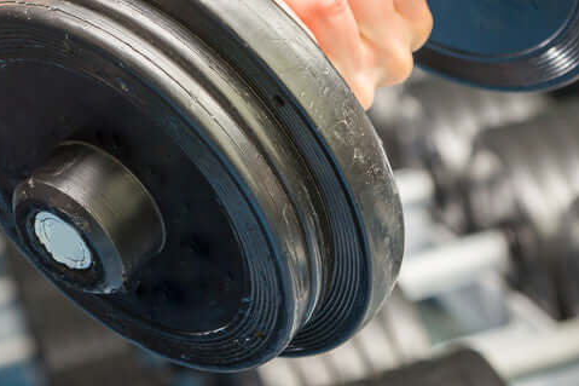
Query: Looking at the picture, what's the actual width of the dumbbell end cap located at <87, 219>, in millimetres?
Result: Looks like 56 millimetres.
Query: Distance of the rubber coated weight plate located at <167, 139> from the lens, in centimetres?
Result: The rubber coated weight plate located at <167, 139> sits about 65.7 centimetres away.
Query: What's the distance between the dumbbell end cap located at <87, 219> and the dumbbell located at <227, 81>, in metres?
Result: It comes to 0.076 metres.
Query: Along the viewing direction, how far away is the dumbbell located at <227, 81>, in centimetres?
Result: Roughly 64.6 centimetres from the viewpoint.
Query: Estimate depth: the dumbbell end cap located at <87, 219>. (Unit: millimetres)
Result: Close to 647 millimetres.
